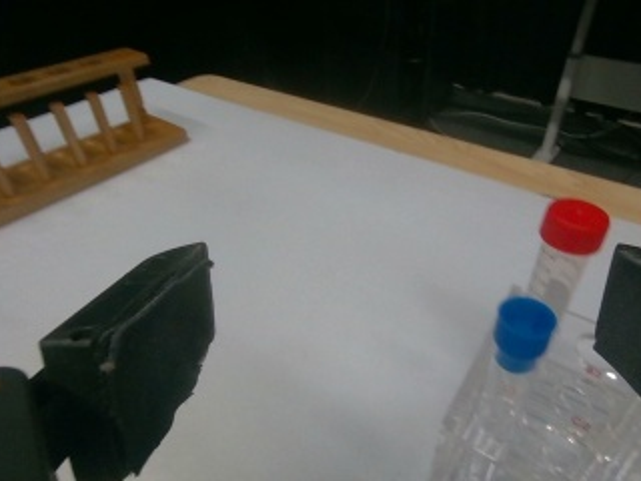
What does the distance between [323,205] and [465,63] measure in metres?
1.994

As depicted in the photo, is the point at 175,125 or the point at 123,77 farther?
the point at 175,125

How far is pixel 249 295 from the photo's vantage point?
294mm

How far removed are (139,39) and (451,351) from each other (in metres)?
1.229

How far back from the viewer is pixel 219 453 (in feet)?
0.702

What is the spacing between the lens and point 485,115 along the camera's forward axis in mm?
1908

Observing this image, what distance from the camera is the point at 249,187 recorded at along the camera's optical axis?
399 mm

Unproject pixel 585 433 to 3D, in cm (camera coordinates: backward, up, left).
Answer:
(-15.0, -7.1, -9.7)

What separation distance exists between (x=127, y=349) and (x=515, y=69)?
225.3cm

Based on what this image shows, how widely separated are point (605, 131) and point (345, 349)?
6.425 ft

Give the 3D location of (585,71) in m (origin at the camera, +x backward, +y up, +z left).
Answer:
(-1.411, 0.583, -0.911)

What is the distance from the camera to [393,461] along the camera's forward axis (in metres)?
0.204

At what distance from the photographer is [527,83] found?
195.1 centimetres

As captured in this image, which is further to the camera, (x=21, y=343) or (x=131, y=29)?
(x=131, y=29)

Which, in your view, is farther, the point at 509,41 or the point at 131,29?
the point at 509,41

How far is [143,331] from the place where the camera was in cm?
6.7

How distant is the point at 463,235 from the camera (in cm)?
32.9
